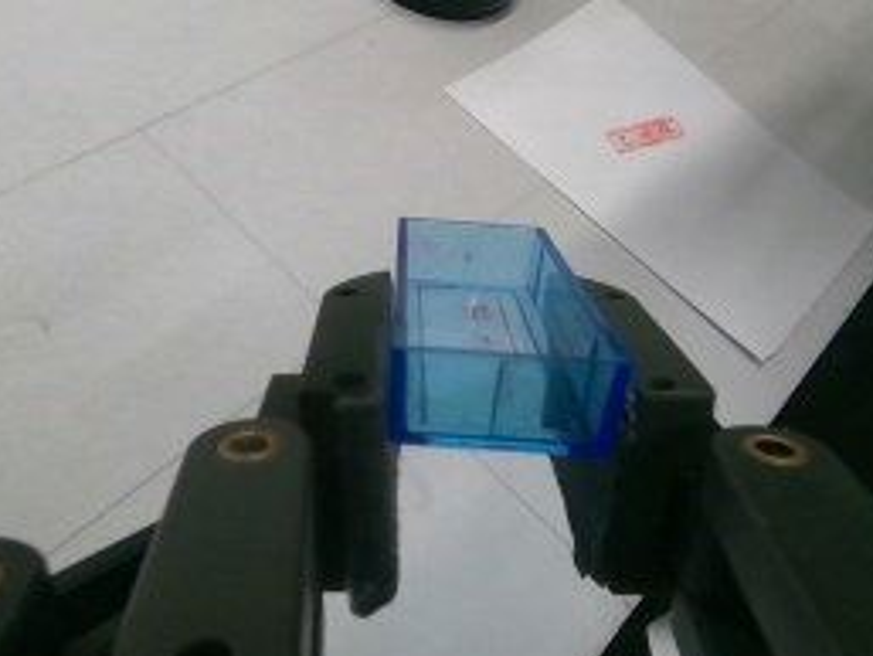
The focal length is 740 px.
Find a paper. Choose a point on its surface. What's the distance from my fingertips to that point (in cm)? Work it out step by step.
Where the fingertips would meet: at (453, 376), depth ≈ 10.8 cm
Paper: at (599, 103), depth ≈ 28.5 cm
Forward = object depth - fingertip depth = 28.5 - 10.8 = 17.7 cm
Right of the fingertips ≈ 6.4 cm
Down from the fingertips ≈ -11.3 cm
Straight-line distance = √(forward² + right² + down²) = √(17.7² + 6.4² + (-11.3)²) = 22.0 cm
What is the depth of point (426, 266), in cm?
12.8
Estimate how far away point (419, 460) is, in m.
0.197
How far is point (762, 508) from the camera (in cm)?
7.0
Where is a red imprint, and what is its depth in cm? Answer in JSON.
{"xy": [633, 137], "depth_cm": 28.1}
